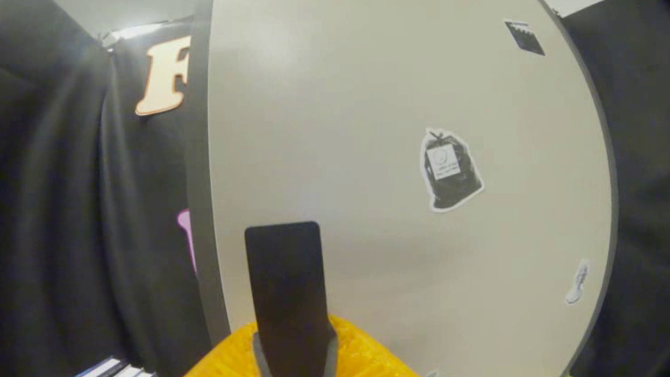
Operator: From this vantage point, how far off is the surface at <147, 141>? A rough figure will do.
Robot: 69 centimetres
Operator: Could you estimate how far the surface at <86, 175> is from the camera? A rough figure will do.
Robot: 58 centimetres
Operator: is the surface at <110, 332> closer than 20 centimetres to the camera
Return a boolean.
Robot: false
Operator: camera to the surface at <172, 285> distance pls
A rough figure will do.
Robot: 63 centimetres
Operator: Can you tell how far the surface at <57, 132> is from the camera? A rough figure will do.
Robot: 48 centimetres
Operator: Find the depth of the surface at <75, 109>. A rough figure will do.
Robot: 55 centimetres
Operator: The surface at <60, 158> — depth? A rough figure will do.
Robot: 49 centimetres
